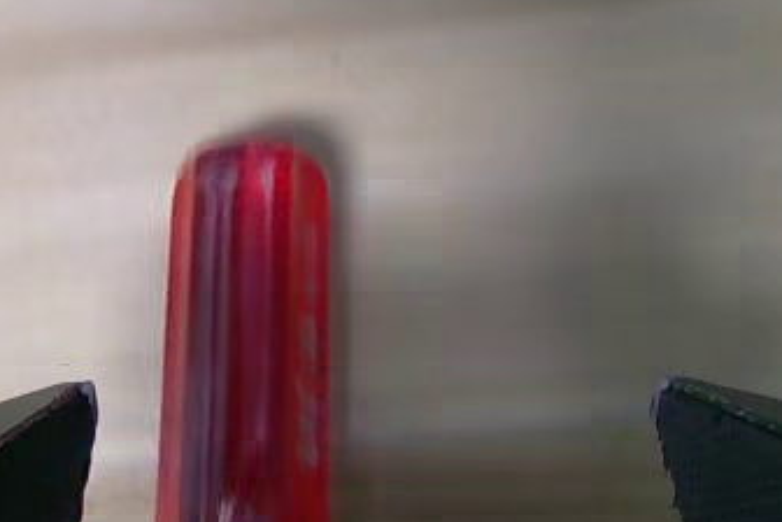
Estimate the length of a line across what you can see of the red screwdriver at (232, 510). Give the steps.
Physical size ~ 2.4 cm
Endpoints: (157, 510), (330, 512)
Size in pixels = sqrt((330 - 157)**2 + (512 - 510)**2) = 173 px
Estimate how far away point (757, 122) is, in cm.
14.7
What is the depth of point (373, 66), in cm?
16.1
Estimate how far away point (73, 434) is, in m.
0.099
